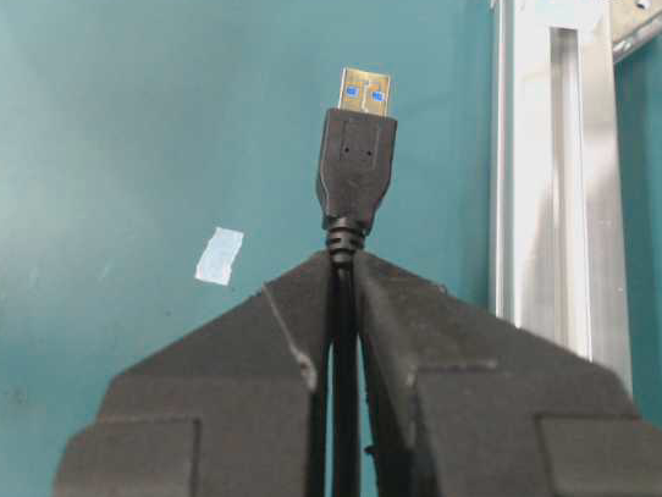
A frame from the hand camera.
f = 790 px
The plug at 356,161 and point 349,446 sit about 0.057m from each other.
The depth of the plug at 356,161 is 0.163m.
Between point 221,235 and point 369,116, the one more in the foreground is point 369,116.
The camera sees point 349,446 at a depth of 0.141m.
